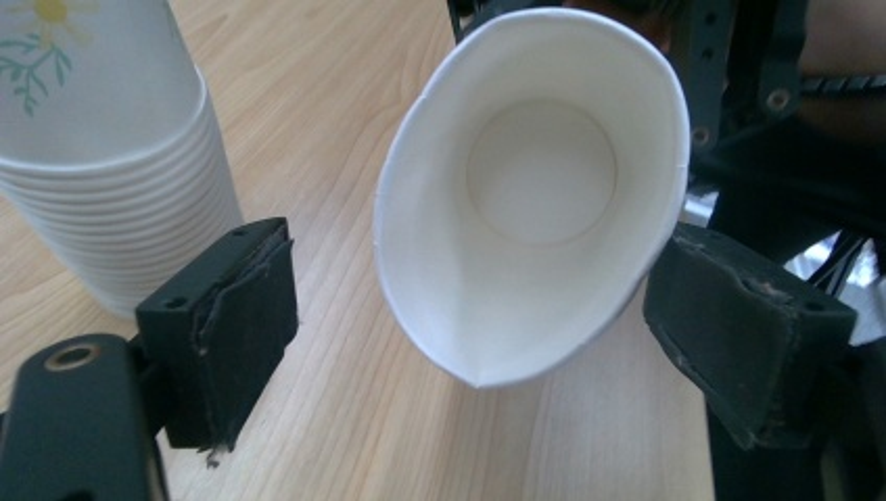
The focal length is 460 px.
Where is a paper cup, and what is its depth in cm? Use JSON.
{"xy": [533, 180], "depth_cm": 12.7}
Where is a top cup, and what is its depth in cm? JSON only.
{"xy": [99, 80], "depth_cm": 12.0}
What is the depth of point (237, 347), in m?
0.08
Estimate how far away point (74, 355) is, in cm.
6.6
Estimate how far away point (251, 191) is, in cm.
26.3
